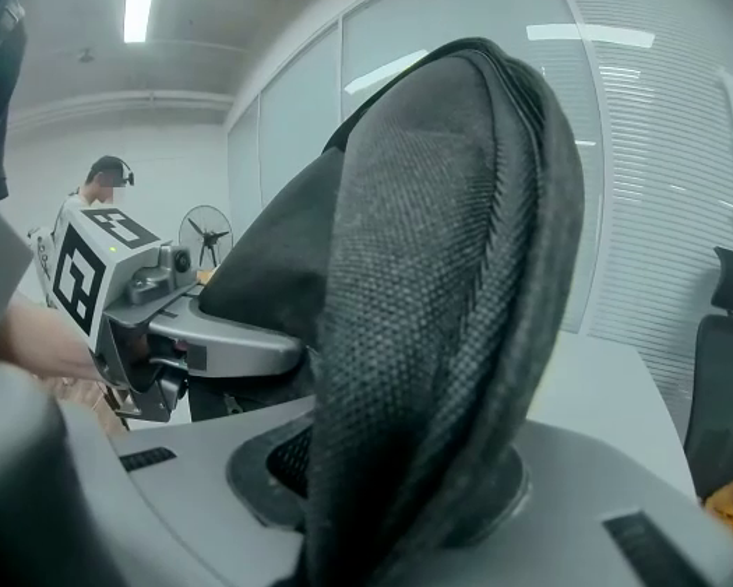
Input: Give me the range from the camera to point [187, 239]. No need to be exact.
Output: Close to 2.0 meters.
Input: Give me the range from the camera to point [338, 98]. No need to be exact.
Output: Close to 0.9 meters.
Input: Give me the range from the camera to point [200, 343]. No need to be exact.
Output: Close to 0.1 meters.
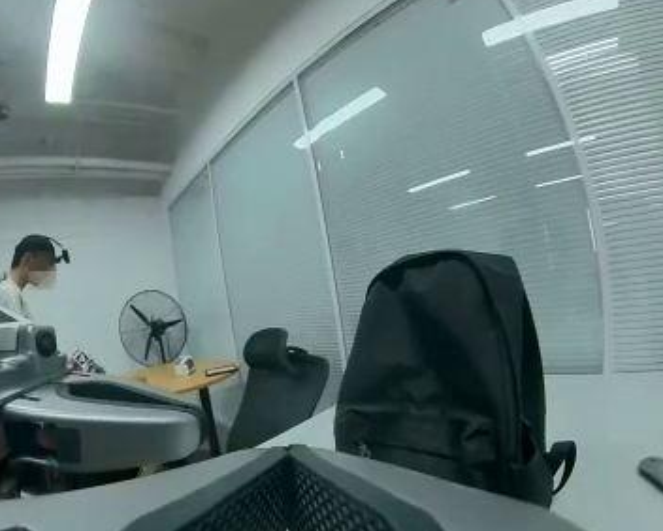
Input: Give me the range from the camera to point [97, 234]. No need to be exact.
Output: Close to 2.4 meters.
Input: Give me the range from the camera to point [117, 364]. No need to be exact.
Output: Close to 2.2 meters.
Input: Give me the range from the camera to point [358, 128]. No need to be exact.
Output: Close to 1.3 meters.
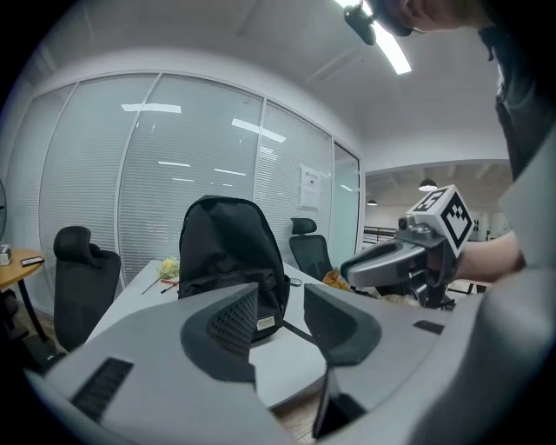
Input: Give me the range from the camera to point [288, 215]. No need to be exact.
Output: Close to 1.3 meters.
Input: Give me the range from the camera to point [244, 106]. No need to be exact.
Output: Close to 1.0 meters.
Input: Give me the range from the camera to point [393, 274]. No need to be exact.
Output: Close to 0.1 meters.
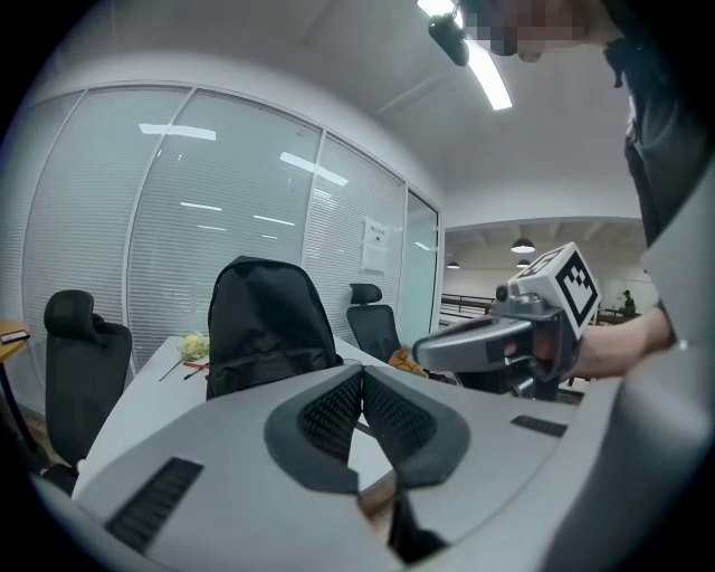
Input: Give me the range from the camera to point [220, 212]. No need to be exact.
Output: Close to 0.8 meters.
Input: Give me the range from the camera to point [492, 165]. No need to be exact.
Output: Close to 1.8 meters.
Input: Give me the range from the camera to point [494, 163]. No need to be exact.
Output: Close to 1.8 meters.
